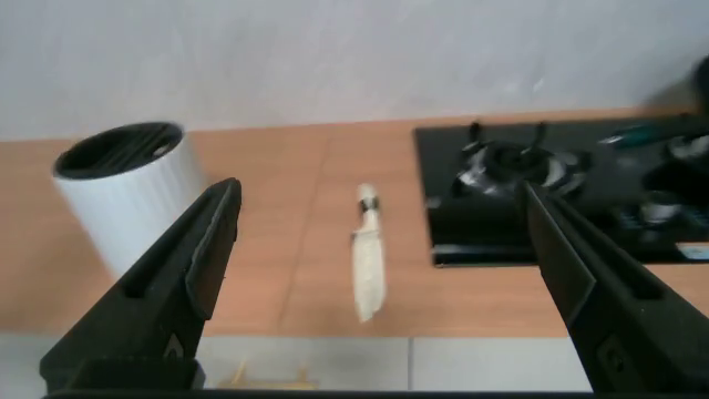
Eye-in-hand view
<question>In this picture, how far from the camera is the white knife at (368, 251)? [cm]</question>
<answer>48.2 centimetres</answer>
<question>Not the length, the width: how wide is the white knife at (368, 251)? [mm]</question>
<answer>41 millimetres</answer>
